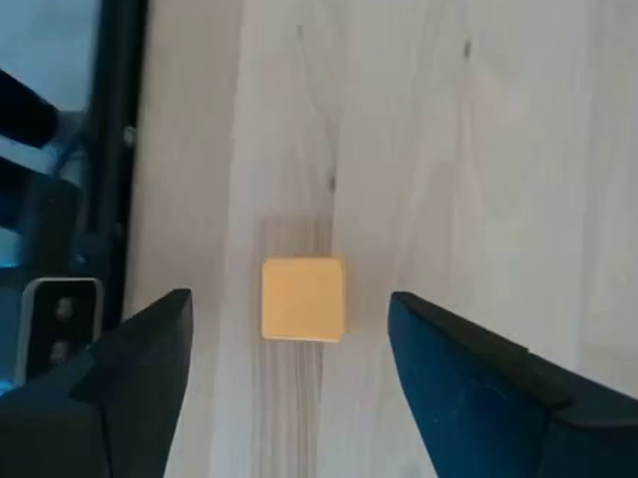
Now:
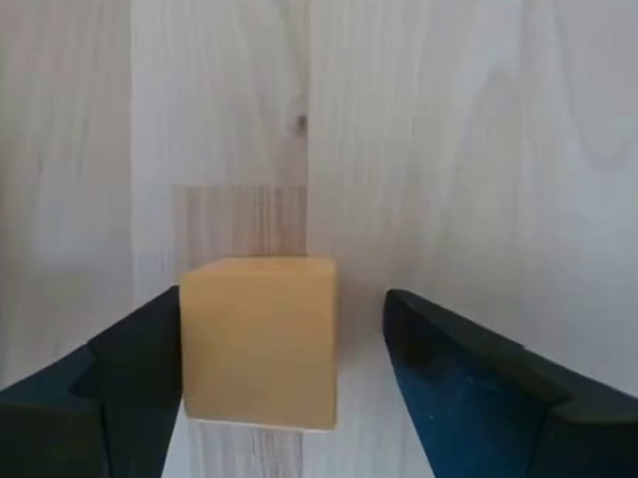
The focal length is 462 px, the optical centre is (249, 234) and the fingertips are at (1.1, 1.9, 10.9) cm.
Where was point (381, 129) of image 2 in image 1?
[376, 190]
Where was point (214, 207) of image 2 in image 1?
[278, 227]
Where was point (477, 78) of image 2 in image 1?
[430, 164]
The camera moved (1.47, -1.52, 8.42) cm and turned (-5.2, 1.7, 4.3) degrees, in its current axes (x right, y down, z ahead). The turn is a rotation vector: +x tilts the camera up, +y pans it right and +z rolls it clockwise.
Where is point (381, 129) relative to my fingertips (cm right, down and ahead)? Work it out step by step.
Same point in image 1: (376, 190)
Lens distortion: small
With the camera's turn undone = (376, 190) rotated by (5.2, -1.7, -4.3) degrees = (358, 139)
Shift in x = 358 - 381 = -23 px
Pixels from centre = 358 - 249 = 109 px
Depth = (focal length × move right - pixels from centre × move ahead) / shift = (462 × 1.47 - 109 × 8.42) / (-23) = (679.14 - 917.78) / (-23) = -238.64 / (-23) = 10.4 cm
Right of the camera = (x - centre x) × depth / focal length = (381 - 249) × 10.4 / 462 = 3.0 cm
Down from the camera = (y - centre y) × depth / focal length = (129 - 234) × 10.4 / 462 = -2.4 cm
From the fingertips = (right, down, depth) - fingertips = (3.0, -2.4, 10.4) - (1.1, 1.9, 10.9) = (1.9, -4.3, -0.5) cm
Between the fingers? no
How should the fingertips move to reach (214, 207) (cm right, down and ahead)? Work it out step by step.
Same point in image 1: (278, 227)
Lens distortion: small
With the camera's turn undone = (278, 227) rotated by (5.2, -1.7, -4.3) degrees = (262, 183)
Shift in x = 262 - 214 = 48 px
Pixels from centre = 262 - 249 = 13 px
Depth = (focal length × move right - pixels from centre × move ahead) / shift = (462 × 1.47 - 13 × 8.42) / 48 = (679.14 - 109.46) / 48 = 569.68 / 48 = 11.9 cm
Right of the camera = (x - centre x) × depth / focal length = (214 - 249) × 11.9 / 462 = -0.9 cm
Down from the camera = (y - centre y) × depth / focal length = (207 - 234) × 11.9 / 462 = -0.7 cm
From the fingertips = (right, down, depth) - fingertips = (-0.9, -0.7, 11.9) - (1.1, 1.9, 10.9) = (-2.0, -2.6, 1.0) cm
Between the fingers? no
